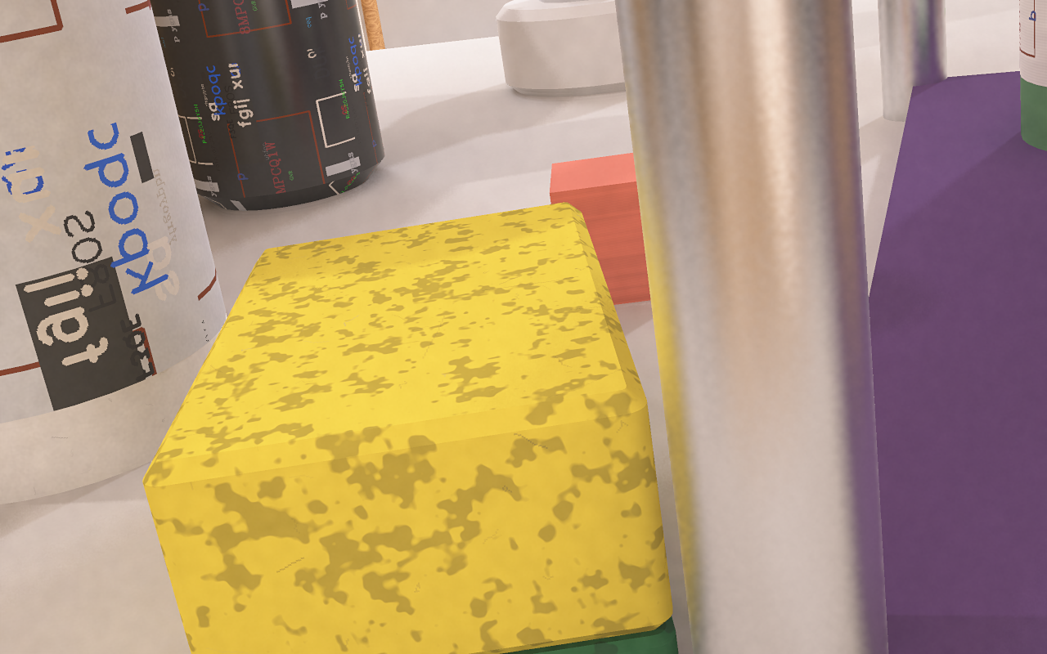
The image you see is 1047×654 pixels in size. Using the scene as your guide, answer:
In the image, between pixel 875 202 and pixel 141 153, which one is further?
pixel 875 202

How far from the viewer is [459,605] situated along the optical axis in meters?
0.142

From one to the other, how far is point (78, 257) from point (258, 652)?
0.097 meters

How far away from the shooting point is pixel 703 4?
97 mm

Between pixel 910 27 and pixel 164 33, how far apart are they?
22.5 centimetres

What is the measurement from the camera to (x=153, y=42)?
0.751ft

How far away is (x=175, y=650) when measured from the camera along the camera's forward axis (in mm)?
169

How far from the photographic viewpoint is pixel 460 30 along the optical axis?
224.8 cm

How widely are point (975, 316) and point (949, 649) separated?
9.2 centimetres

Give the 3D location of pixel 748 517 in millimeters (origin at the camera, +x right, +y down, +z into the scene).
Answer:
(20, 17, 113)

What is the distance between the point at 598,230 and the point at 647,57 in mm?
162

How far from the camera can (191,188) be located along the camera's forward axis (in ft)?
0.787

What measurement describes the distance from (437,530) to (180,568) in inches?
1.12

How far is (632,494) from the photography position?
0.138 metres

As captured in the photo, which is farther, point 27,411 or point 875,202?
point 875,202

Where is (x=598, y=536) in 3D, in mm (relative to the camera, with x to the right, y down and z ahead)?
(8, 23, 140)

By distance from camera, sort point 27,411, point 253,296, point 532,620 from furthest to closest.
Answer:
point 27,411 → point 253,296 → point 532,620

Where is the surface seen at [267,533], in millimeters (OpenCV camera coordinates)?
(-28, 22, 138)

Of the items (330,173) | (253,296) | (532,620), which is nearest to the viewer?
(532,620)

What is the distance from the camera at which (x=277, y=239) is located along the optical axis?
36.3cm

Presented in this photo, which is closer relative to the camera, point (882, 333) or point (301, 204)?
point (882, 333)

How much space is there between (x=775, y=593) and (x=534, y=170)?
292 millimetres

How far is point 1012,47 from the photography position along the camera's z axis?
468mm
